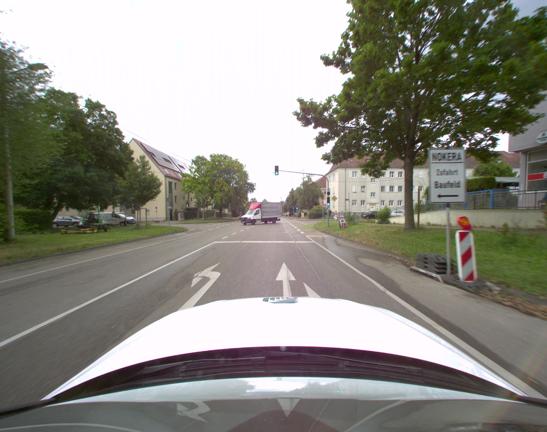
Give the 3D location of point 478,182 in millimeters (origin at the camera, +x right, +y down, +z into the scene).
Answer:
(14524, -2311, 14980)

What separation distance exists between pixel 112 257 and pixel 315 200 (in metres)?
49.4

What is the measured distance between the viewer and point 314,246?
33.7 feet

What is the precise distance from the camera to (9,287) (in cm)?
499

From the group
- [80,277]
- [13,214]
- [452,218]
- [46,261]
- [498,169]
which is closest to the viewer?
[80,277]

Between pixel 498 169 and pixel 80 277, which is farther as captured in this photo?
pixel 498 169

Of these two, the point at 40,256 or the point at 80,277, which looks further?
the point at 40,256

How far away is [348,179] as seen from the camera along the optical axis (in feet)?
143

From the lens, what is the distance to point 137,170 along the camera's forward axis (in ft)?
62.3

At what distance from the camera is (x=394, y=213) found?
20663 millimetres

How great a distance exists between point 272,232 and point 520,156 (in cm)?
1653

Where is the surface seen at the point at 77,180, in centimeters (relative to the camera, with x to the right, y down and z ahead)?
(-1820, -326, 2051)

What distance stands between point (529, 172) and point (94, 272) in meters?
21.1

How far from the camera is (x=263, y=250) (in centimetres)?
931

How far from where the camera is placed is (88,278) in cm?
556

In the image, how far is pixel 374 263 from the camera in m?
6.72

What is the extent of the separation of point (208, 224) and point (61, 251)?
24370 millimetres

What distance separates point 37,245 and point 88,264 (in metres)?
5.15

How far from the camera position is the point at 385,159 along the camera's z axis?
38.4 feet

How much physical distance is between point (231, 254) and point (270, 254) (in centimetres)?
153

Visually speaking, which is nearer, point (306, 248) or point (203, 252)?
point (203, 252)

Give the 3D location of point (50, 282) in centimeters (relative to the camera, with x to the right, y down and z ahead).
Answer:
(-540, 159, 536)

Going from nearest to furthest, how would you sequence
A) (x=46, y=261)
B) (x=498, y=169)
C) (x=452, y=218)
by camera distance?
(x=46, y=261) < (x=452, y=218) < (x=498, y=169)
